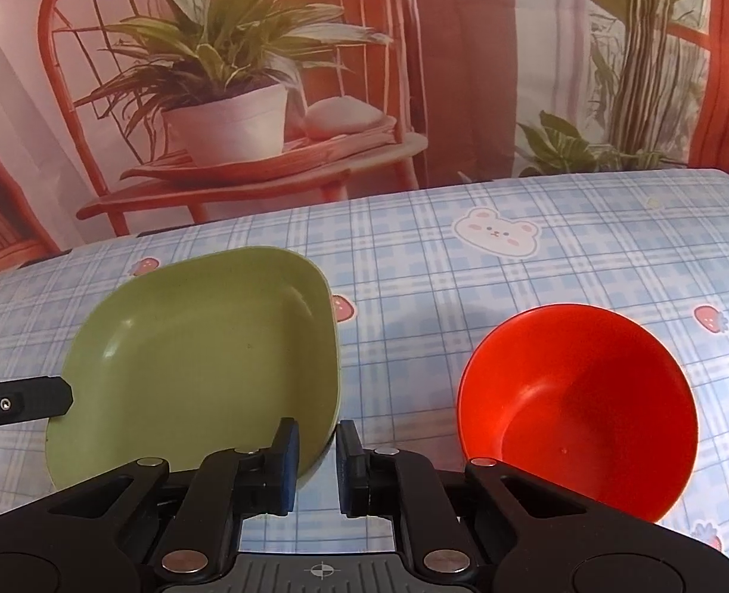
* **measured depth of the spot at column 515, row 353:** 0.21 metres.
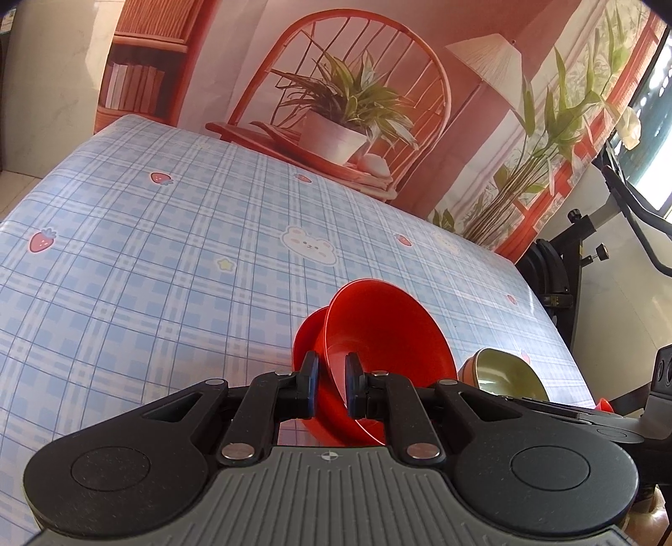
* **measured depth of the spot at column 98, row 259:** 0.20 metres.
